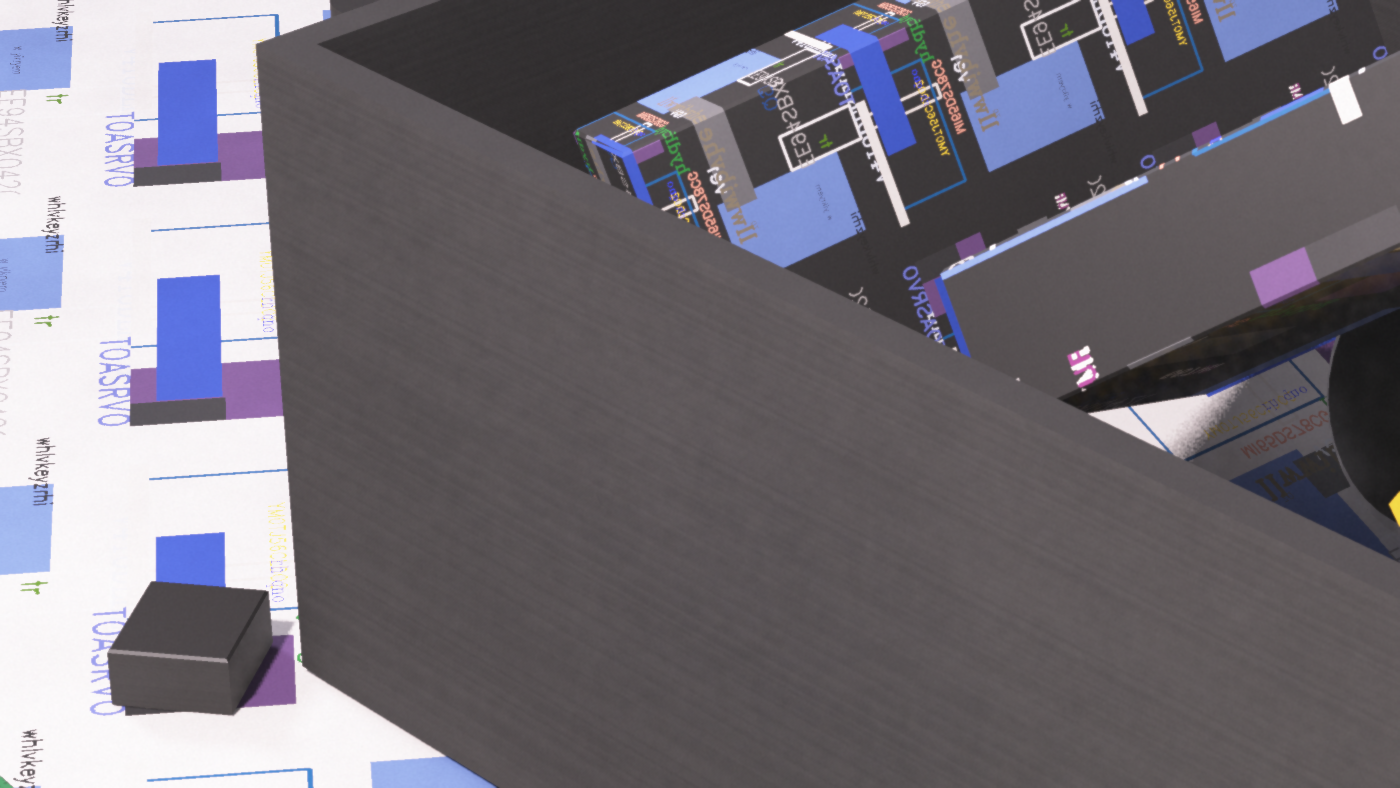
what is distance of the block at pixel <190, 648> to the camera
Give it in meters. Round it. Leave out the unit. 1.3
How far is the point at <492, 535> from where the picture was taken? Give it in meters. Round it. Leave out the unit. 1.2
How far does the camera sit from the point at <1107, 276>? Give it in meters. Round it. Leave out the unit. 1.1
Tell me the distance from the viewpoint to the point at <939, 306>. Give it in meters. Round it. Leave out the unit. 1.2
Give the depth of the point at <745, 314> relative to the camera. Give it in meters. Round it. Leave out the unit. 1.1
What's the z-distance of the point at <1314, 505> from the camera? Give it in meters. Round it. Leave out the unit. 1.2
